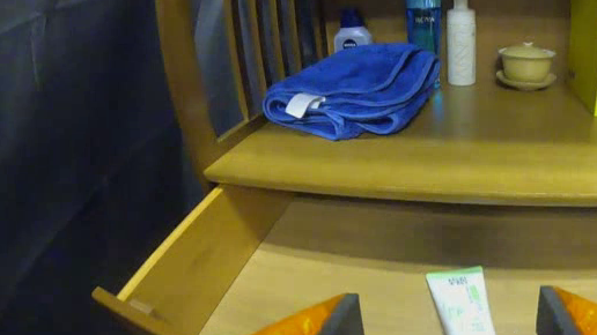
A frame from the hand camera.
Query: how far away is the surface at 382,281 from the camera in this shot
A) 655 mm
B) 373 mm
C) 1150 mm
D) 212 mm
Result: B) 373 mm
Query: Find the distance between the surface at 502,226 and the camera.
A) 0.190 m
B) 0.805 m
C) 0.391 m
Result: C) 0.391 m
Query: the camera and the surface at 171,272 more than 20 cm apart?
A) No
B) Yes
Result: B) Yes
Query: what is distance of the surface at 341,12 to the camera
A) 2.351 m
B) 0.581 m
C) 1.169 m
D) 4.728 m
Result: B) 0.581 m
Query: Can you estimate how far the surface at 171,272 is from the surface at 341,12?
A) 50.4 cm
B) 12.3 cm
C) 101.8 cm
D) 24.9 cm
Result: A) 50.4 cm
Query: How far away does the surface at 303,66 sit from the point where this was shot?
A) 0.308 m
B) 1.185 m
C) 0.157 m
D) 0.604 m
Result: D) 0.604 m
